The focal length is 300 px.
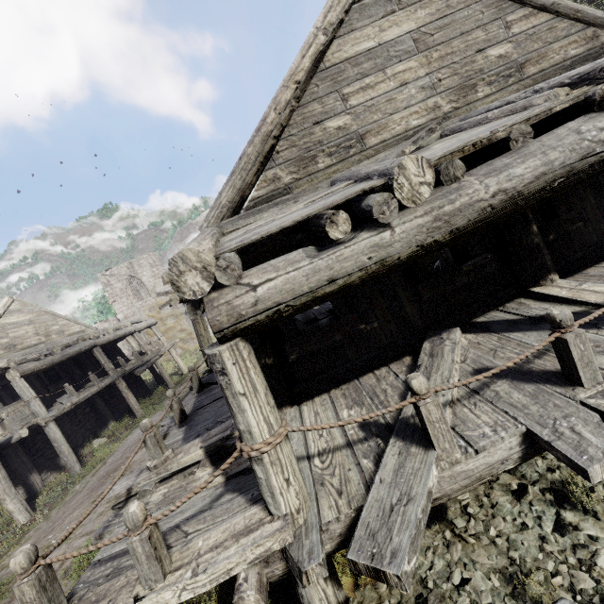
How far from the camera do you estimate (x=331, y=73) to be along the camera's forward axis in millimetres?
4961

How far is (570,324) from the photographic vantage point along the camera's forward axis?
112 inches

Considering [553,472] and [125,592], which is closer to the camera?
[125,592]

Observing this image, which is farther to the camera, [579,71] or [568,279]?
[568,279]

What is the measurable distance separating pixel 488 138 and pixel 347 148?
2614 mm

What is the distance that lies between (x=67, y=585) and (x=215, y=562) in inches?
239

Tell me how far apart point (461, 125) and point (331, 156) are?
196cm

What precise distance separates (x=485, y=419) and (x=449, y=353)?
3.91ft

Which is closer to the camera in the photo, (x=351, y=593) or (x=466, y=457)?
(x=466, y=457)

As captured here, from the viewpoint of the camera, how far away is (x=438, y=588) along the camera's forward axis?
3201 mm

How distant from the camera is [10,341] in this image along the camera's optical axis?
50.0 feet

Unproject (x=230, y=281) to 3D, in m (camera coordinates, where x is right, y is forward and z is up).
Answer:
(-0.65, 2.76, 0.19)

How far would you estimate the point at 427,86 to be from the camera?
510cm

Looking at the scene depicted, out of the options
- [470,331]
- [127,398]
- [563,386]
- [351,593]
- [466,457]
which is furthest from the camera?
[127,398]

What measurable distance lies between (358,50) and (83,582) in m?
8.07

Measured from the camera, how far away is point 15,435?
1086cm

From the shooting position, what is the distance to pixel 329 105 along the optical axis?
16.5 feet

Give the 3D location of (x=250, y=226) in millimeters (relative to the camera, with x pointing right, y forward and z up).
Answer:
(-657, 3857, 958)

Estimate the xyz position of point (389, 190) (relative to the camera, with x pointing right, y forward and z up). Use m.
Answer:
(0.84, 2.90, 1.07)

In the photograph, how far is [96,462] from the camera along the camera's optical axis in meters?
12.6

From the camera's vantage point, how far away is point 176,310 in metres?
32.6

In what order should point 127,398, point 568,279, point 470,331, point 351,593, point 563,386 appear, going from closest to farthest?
point 563,386 → point 351,593 → point 470,331 → point 568,279 → point 127,398

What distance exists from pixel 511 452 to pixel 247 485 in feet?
9.64
